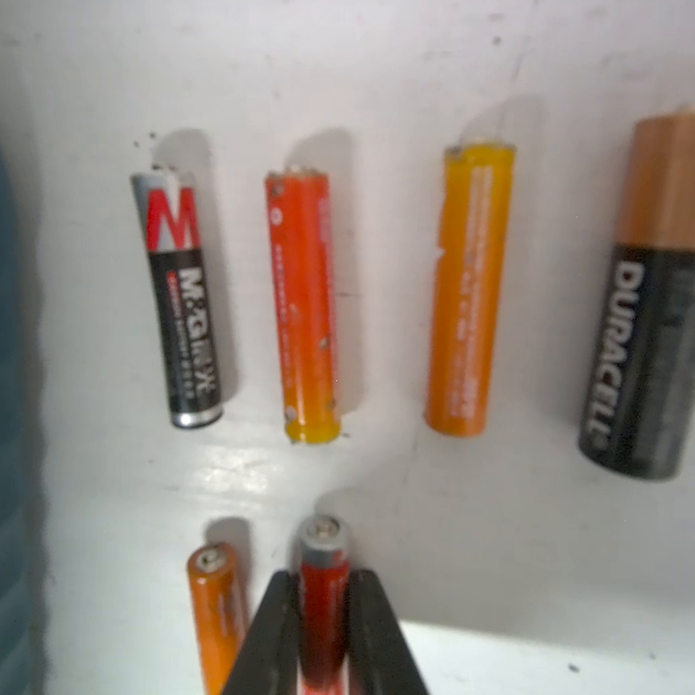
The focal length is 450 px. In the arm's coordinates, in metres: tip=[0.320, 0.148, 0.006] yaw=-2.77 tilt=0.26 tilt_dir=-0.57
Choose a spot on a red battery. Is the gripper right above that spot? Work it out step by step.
Red battery: pixel (322, 629)
Going straight down, the gripper lands at: (312, 598)
Error right in the picture ≈ 0.004 m
Error up in the picture ≈ 0.001 m
Picture right, in the arm's axes = (cos(yaw), sin(yaw)) = (cos(-2.77), sin(-2.77)) = (-0.932, -0.363)
Picture up, in the arm's axes = (-sin(yaw), cos(yaw)) = (0.363, -0.932)
Move = error right × picture right + error up × picture up = 0.004 × (-0.932, -0.363) + 0.001 × (0.363, -0.932) = (-0.003, -0.002) m
Target = tip + move = (0.320, 0.148) + (-0.003, -0.002) = (0.317, 0.146) m
Distance to move = √((-0.003)² + (-0.002)²) = 0.004 m
Lined up (within 0.02 m)? 0.004 < 0.02, so yes
